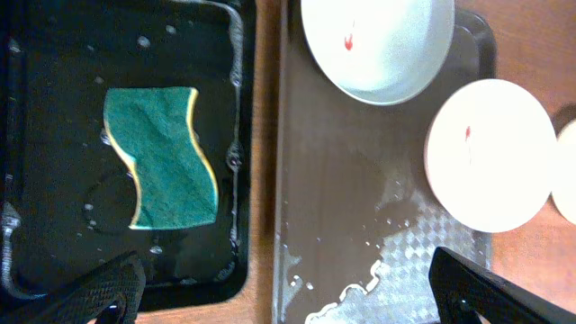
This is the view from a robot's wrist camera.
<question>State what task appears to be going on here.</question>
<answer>Items seem to be getting sorted or moved between the trays on a table.</answer>
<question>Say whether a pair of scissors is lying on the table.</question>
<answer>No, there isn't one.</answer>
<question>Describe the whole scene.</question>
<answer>Two dark, shiny trays sit side by side on a brown wooden surface. The left one holds a green, sponge-like piece with a pale edge, and round white dish-like objects lie on and around the right one. Dark gripper tips show at the bottom corners.</answer>
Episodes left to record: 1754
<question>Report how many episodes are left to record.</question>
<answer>1754 episodes</answer>
<question>closer to camera: the black tray near (54,73) or the spot near (342,207)?</question>
<answer>The black tray.</answer>
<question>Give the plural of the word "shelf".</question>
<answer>Shelves</answer>
